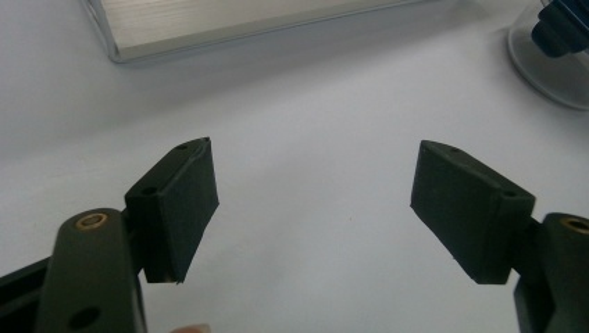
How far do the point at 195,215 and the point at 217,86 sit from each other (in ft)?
0.45

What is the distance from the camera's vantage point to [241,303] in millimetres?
149

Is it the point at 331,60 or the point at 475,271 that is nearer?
the point at 475,271

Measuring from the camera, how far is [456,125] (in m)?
0.25

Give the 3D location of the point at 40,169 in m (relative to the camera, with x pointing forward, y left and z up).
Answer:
(0.153, 0.130, -0.002)

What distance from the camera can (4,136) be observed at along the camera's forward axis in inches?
6.15

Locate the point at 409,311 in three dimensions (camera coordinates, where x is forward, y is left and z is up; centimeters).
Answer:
(16.9, -6.4, -8.2)

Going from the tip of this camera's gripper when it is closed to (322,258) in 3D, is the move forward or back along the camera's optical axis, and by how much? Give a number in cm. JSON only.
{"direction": "forward", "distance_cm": 5.7}

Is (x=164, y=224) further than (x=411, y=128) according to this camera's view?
No

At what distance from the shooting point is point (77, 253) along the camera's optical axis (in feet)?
0.20

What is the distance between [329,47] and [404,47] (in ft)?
0.26

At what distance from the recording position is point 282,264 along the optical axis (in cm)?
16.3

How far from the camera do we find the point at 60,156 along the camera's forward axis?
0.16 m

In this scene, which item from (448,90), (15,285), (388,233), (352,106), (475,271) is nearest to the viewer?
(15,285)

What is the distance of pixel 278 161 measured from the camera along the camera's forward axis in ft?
0.63

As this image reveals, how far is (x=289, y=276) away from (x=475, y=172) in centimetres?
11.0

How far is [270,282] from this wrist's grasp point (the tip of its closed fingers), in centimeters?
7.2

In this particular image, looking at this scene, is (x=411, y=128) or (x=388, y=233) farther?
(x=411, y=128)

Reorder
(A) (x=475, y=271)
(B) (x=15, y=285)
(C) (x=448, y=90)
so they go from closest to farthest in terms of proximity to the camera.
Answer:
(B) (x=15, y=285)
(A) (x=475, y=271)
(C) (x=448, y=90)

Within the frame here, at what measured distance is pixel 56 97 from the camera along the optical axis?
173mm

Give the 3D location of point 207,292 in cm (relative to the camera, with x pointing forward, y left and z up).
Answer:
(14.8, 4.3, -6.2)

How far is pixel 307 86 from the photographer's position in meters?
0.23

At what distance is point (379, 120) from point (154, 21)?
0.566 feet

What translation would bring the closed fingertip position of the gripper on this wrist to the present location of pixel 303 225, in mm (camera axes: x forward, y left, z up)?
(63, 4, -27)

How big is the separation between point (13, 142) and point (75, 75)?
0.171 feet

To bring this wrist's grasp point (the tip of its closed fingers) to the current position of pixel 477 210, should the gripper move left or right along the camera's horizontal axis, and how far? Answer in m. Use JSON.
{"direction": "right", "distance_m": 0.040}

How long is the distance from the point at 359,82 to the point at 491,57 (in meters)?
0.17
